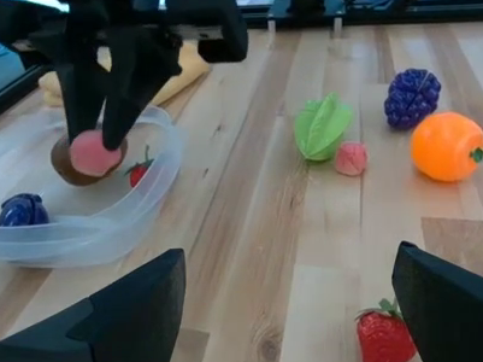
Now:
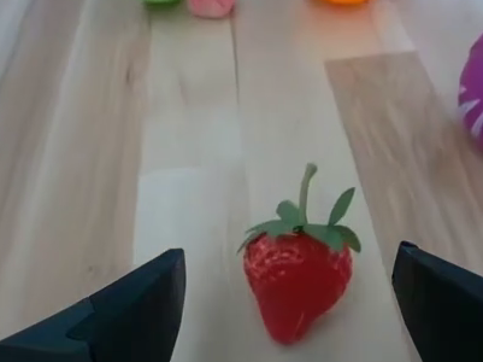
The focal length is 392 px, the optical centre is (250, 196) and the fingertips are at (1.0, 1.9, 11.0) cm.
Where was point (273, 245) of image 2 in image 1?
[377, 318]
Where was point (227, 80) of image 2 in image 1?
[354, 216]
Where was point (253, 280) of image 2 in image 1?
[362, 337]
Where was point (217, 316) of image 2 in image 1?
[335, 357]
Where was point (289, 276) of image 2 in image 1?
[384, 337]
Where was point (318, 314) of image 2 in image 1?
out of view
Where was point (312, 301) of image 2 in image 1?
[394, 355]
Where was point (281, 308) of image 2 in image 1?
[375, 357]
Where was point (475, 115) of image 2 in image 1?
out of view
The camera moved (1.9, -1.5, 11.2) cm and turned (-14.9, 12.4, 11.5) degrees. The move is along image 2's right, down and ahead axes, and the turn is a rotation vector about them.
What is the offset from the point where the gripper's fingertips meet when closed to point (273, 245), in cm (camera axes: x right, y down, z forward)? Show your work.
In image 1: (377, 318)
Lens distortion: small
Without the rotation = (377, 318) rotated by (14.9, -12.4, -11.5) degrees = (295, 193)
Shift in y = 193 - 245 = -52 px
Pixels from centre = 193 - 196 = -3 px
Depth = (focal length * move down - pixels from centre * move ahead) / shift = (392 * (-1.5) - (-3) * 11.2) / (-52) = (-588 - (-33.6)) / (-52) = -554.4 / (-52) = 10.7 cm
Right of the camera = (x - centre x) * depth / focal length = (273 - 250) * 10.7 / 392 = 0.6 cm
Down from the camera = (y - centre y) * depth / focal length = (245 - 196) * 10.7 / 392 = 1.3 cm
From the fingertips = (right, down, depth) - fingertips = (0.6, 1.3, 10.7) - (1.0, 1.9, 11.0) = (-0.4, -0.6, -0.3) cm
Would closing now pinch that exact spot? yes
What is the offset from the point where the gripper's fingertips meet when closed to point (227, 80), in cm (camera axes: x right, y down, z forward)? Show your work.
In image 1: (354, 216)
Lens distortion: small
Without the rotation = (354, 216) rotated by (14.9, -12.4, -11.5) degrees = (260, 101)
Shift in x = 260 - 227 = 33 px
Pixels from centre = 260 - 250 = 10 px
Depth = (focal length * move right - pixels from centre * move ahead) / shift = (392 * 1.9 - 10 * 11.2) / 33 = (744.8 - 112) / 33 = 632.8 / 33 = 19.2 cm
Right of the camera = (x - centre x) * depth / focal length = (227 - 250) * 19.2 / 392 = -1.1 cm
Down from the camera = (y - centre y) * depth / focal length = (80 - 196) * 19.2 / 392 = -5.7 cm
From the fingertips = (right, down, depth) - fingertips = (-1.1, -5.7, 19.2) - (1.0, 1.9, 11.0) = (-2.1, -7.6, 8.2) cm
Would closing now pinch that exact spot? no
